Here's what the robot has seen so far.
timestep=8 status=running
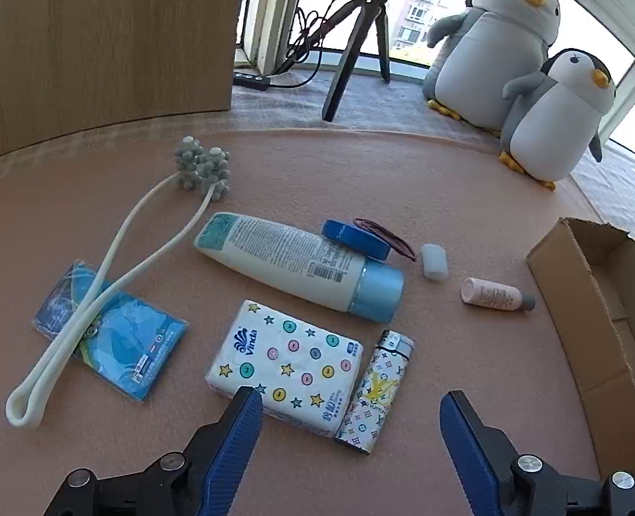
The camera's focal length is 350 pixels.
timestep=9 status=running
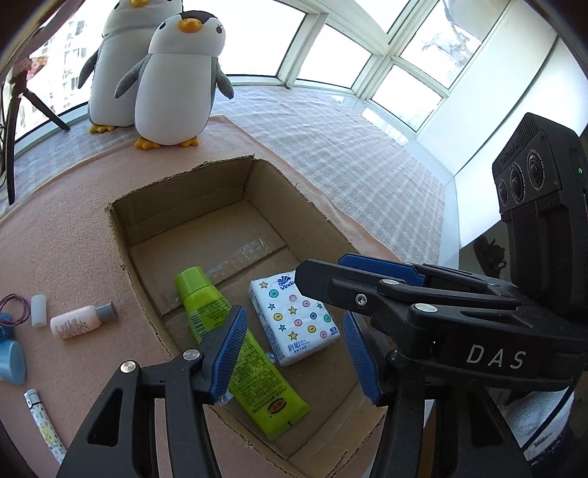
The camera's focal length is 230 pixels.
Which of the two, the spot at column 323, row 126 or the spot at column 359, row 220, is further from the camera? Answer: the spot at column 323, row 126
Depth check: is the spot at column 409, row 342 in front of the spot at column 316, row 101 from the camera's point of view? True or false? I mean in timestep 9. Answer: true
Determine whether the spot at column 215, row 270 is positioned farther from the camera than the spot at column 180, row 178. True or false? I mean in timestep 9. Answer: true
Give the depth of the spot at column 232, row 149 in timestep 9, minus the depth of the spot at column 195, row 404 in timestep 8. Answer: 6 in
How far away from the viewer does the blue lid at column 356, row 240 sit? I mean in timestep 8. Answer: 9 in
